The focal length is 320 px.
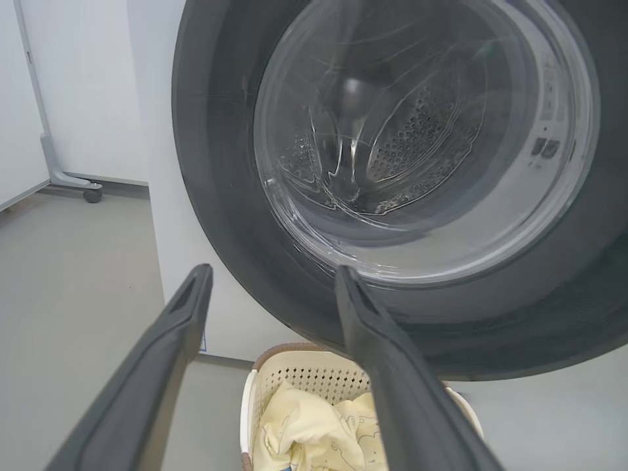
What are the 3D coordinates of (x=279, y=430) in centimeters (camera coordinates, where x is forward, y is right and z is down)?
(42.4, -4.6, 25.6)

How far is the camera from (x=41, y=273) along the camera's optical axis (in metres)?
0.72

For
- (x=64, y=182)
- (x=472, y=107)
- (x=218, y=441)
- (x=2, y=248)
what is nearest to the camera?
(x=472, y=107)

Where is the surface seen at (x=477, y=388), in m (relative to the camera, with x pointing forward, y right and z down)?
(0.663, 0.311, 0.294)

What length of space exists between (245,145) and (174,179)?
4.19 inches

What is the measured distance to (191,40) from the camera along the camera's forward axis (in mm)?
296

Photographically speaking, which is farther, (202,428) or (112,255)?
(112,255)

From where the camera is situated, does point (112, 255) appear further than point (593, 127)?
Yes

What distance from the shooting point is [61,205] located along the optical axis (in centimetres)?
99.1

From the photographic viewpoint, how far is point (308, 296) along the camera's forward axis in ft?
1.50

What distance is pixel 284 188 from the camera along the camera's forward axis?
0.43m

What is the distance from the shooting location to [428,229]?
0.46m

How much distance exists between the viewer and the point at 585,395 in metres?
0.69

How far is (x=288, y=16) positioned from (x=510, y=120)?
0.26 m

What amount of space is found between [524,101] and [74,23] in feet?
3.36

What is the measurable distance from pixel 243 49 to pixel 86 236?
835 mm

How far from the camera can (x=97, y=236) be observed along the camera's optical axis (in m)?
0.88

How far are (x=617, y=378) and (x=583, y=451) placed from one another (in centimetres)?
24.9

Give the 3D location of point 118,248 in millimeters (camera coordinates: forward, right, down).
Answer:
(844, -547, 38)

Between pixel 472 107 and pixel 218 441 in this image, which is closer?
pixel 472 107

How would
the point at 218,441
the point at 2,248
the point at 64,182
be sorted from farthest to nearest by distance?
the point at 64,182
the point at 2,248
the point at 218,441

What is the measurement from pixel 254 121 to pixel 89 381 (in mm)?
535

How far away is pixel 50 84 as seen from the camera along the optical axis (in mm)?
829
